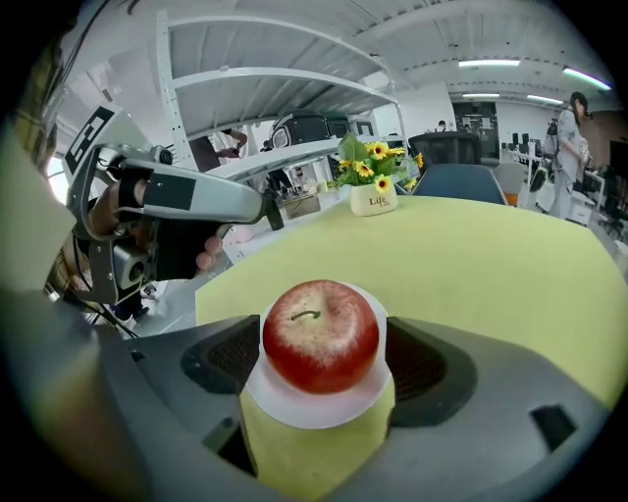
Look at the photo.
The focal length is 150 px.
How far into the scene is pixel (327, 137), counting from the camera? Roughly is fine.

Estimated at 79 cm.

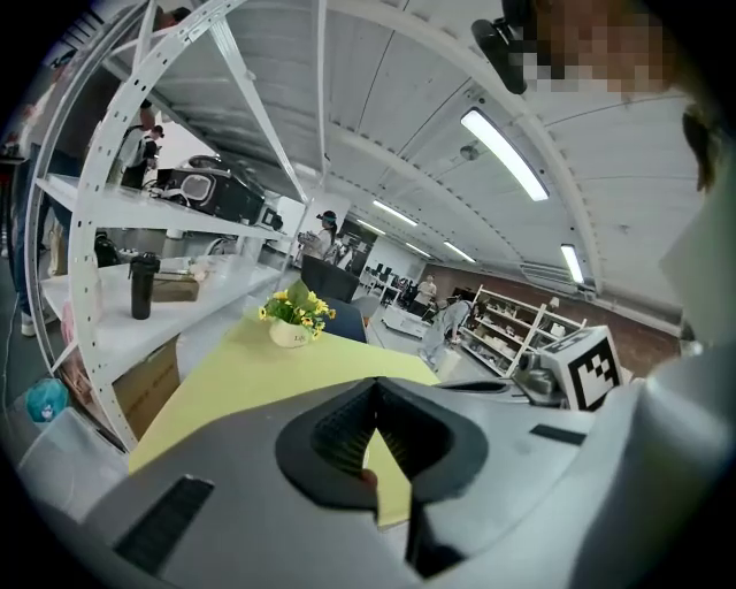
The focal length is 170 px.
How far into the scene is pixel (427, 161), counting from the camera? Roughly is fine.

Estimated at 218 cm.

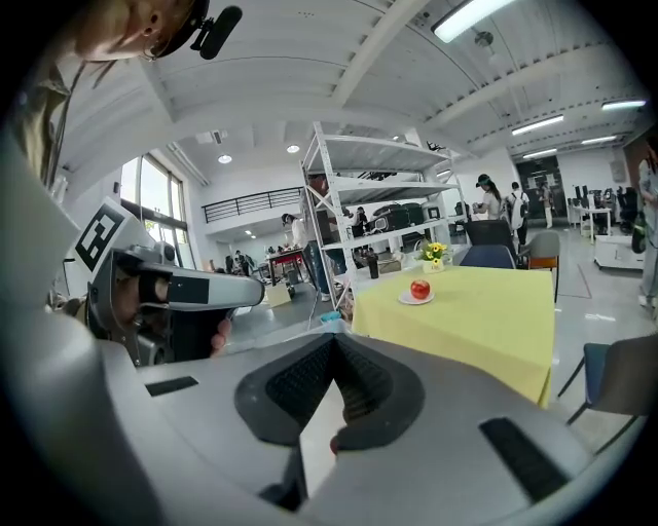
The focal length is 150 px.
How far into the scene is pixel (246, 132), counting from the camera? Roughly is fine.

Estimated at 420 cm.

